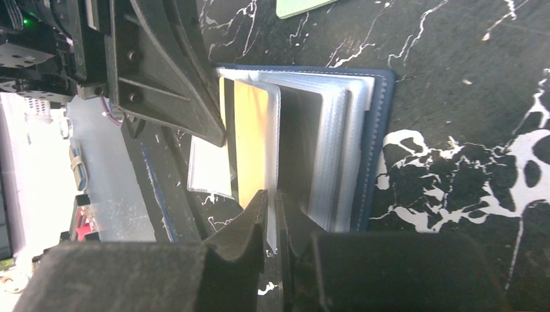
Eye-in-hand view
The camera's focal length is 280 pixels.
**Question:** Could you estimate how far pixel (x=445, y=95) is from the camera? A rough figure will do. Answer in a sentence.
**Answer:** The estimated depth of pixel (x=445, y=95) from the camera is 12 centimeters.

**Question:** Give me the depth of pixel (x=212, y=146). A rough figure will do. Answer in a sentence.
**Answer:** In this image, the depth of pixel (x=212, y=146) is roughly 20 centimeters.

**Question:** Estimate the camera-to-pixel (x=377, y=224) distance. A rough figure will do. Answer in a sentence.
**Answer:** Looking through the camera, pixel (x=377, y=224) is about 15 centimeters away.

